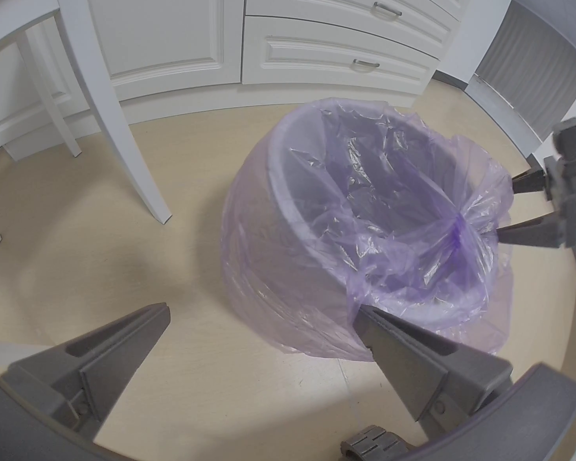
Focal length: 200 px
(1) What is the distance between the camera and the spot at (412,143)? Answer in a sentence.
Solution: Its depth is about 8.3in.
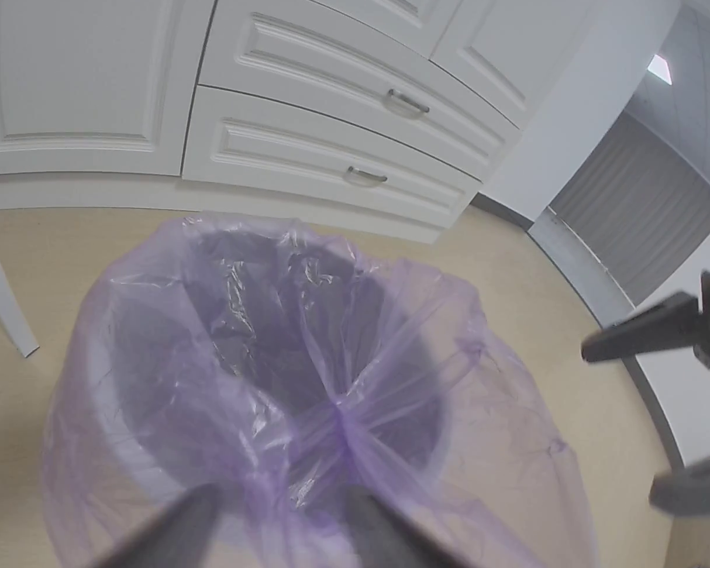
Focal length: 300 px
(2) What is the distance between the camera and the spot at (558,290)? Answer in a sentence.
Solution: Its depth is about 68.7in.
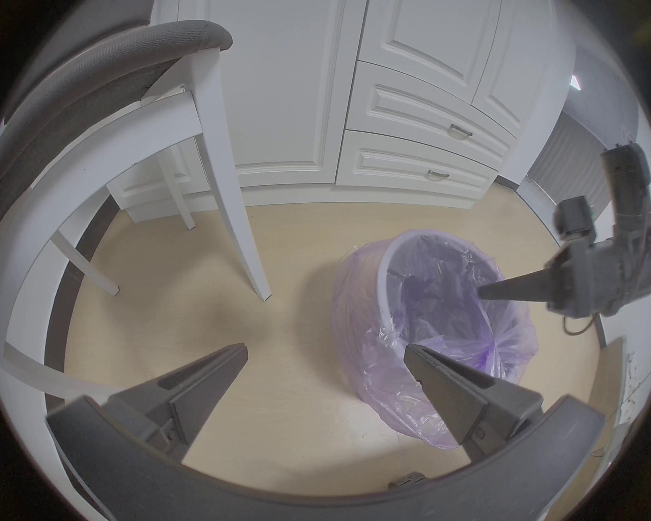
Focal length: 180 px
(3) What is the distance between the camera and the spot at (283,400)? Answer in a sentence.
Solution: Its depth is about 10.9in.
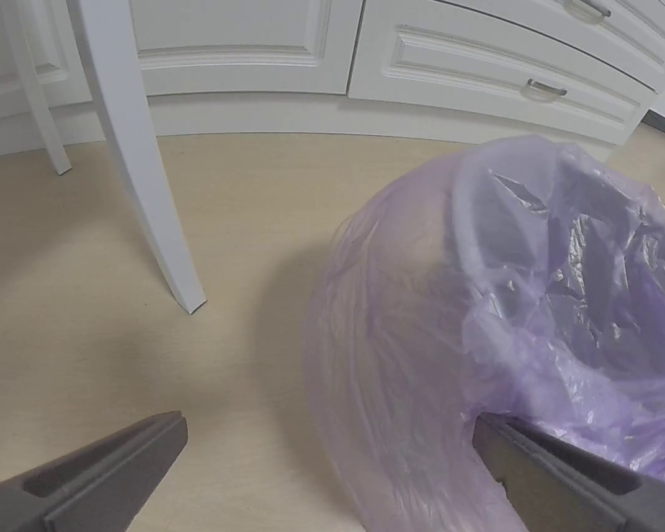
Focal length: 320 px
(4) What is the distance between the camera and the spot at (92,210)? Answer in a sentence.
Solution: Its depth is about 15.5in.
